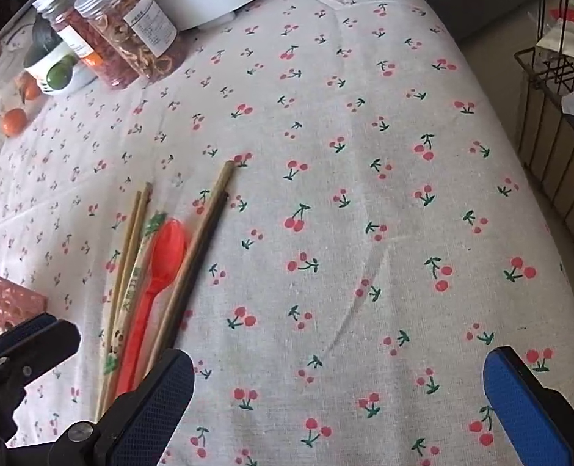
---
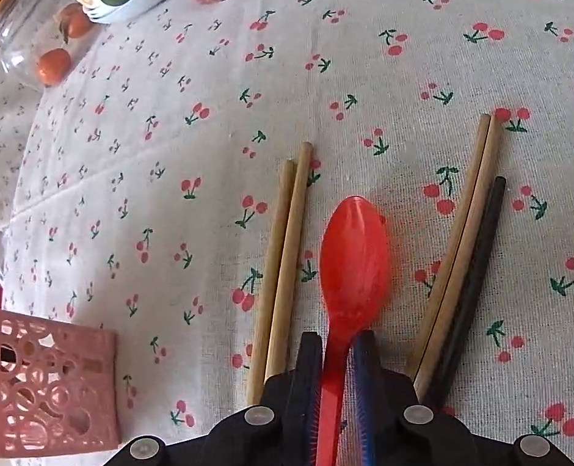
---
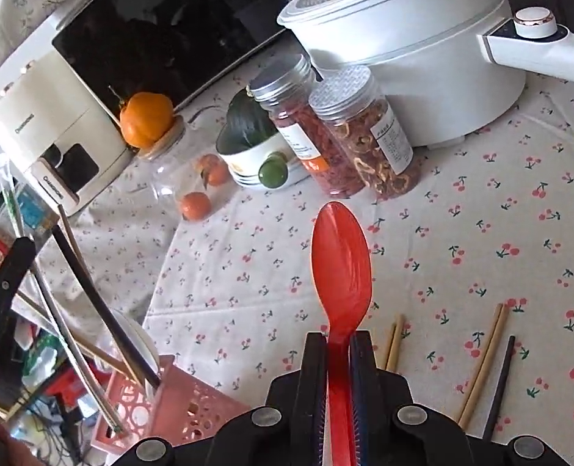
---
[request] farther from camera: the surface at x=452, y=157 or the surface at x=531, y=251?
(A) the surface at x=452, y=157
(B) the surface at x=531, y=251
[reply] (A) the surface at x=452, y=157
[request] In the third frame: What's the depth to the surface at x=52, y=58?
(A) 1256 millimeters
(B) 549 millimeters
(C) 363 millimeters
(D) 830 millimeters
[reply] (B) 549 millimeters
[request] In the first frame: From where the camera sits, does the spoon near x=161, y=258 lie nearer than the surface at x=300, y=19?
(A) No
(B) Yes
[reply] (B) Yes
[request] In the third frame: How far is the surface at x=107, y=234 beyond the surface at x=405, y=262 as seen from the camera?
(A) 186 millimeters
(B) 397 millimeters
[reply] (B) 397 millimeters
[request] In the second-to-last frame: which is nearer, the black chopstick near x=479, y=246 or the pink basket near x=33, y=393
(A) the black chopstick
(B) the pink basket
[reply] (A) the black chopstick
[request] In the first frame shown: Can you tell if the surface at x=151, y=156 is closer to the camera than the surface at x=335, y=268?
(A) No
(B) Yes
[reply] (A) No
